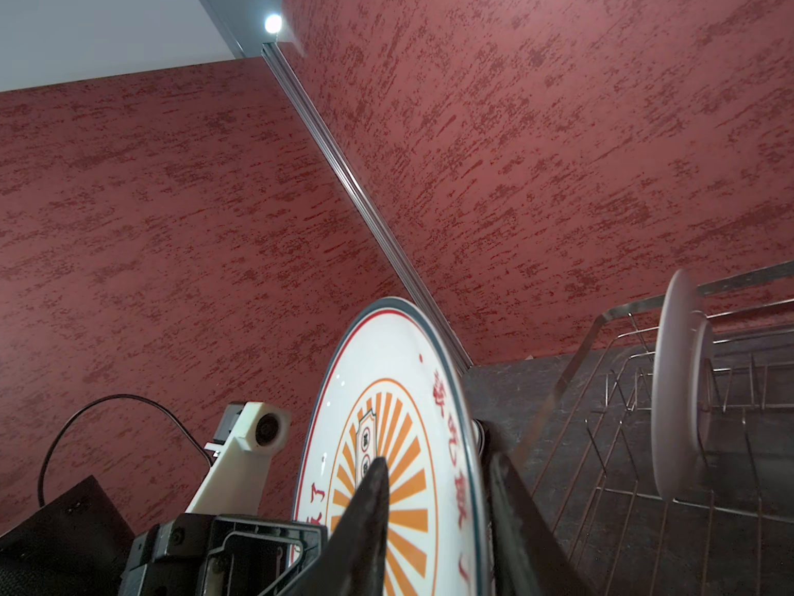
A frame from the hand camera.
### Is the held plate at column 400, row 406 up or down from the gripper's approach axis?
down

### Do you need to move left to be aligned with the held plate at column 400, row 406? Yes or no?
Yes

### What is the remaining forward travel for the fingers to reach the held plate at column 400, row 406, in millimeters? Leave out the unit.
54

